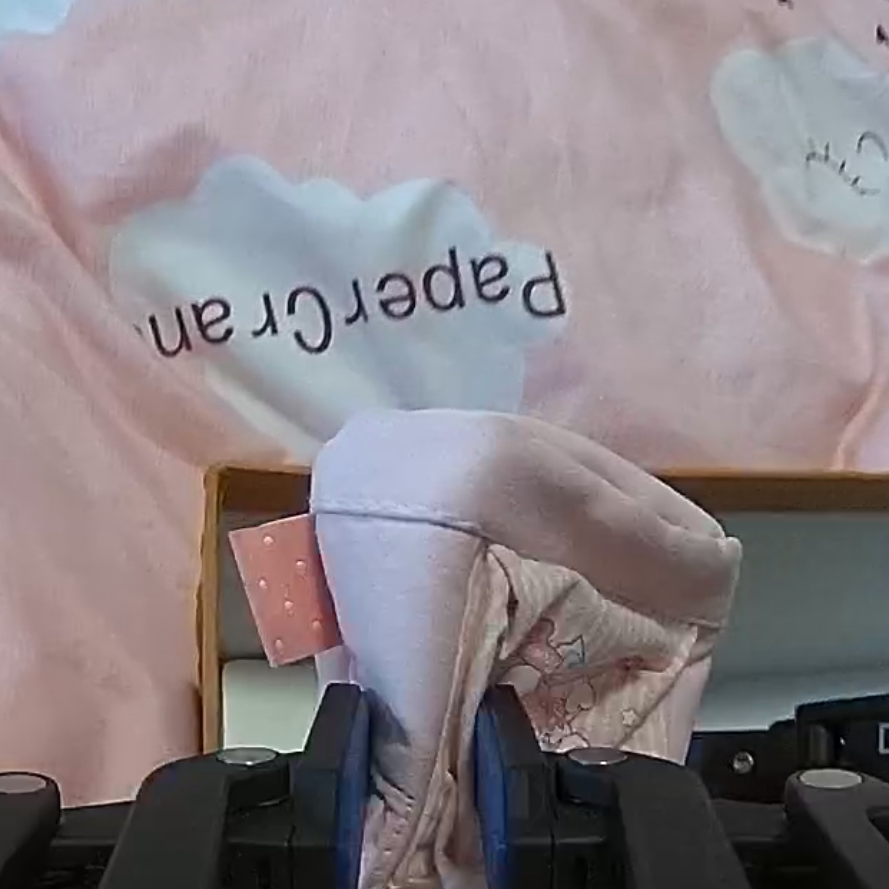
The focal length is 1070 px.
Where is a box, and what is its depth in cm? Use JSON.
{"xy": [869, 583], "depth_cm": 32.1}
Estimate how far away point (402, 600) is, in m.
0.145
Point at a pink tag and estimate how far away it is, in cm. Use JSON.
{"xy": [281, 570], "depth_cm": 16.2}
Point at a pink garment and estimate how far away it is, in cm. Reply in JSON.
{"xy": [487, 550], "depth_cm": 15.0}
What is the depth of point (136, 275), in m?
0.379
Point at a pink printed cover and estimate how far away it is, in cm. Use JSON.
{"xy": [35, 110], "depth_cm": 38.3}
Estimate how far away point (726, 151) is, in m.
0.469
